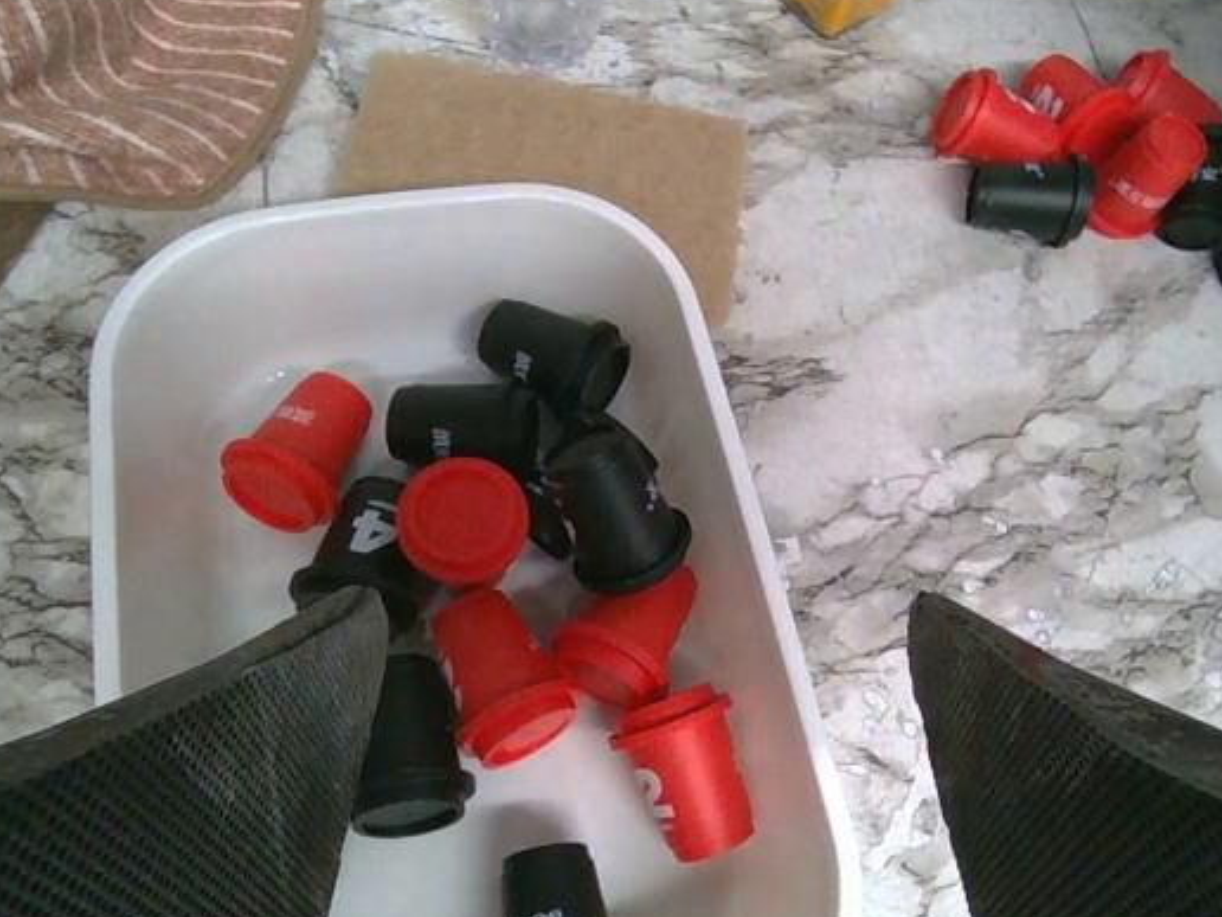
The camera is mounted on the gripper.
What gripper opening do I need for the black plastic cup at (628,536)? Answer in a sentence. The estimated width of the black plastic cup at (628,536) is 27 millimetres.
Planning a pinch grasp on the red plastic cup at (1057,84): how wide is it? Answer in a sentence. A grasp on the red plastic cup at (1057,84) requires a jaw opening of about 23 millimetres.
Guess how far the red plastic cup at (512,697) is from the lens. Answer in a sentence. The distance between the lens and the red plastic cup at (512,697) is 244 millimetres.
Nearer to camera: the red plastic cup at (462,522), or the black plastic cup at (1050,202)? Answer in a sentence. When the red plastic cup at (462,522) and the black plastic cup at (1050,202) are compared by distance to the camera, the closer is the red plastic cup.
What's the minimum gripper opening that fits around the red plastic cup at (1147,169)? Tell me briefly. The red plastic cup at (1147,169) is roughly 27 millimetres across.
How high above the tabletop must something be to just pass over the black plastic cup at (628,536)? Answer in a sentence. Measured up from the tabletop, the highest point of the black plastic cup at (628,536) is at 60 millimetres.
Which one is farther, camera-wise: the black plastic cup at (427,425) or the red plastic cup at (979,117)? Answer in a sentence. Comparing the red plastic cup at (979,117) and the black plastic cup at (427,425), the more distant object is the red plastic cup.
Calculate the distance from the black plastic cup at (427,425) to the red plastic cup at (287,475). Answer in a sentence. The Euclidean distance from the black plastic cup at (427,425) to the red plastic cup at (287,475) measures 43 millimetres.
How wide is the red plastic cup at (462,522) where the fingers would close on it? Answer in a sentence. In reality, the red plastic cup at (462,522) is 35 millimetres wide.
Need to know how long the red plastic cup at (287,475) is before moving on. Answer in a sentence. Taking its longest dimension, the red plastic cup at (287,475) measures about 48 millimetres.
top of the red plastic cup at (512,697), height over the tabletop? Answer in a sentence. The top of the red plastic cup at (512,697) is 40 millimetres above the tabletop.
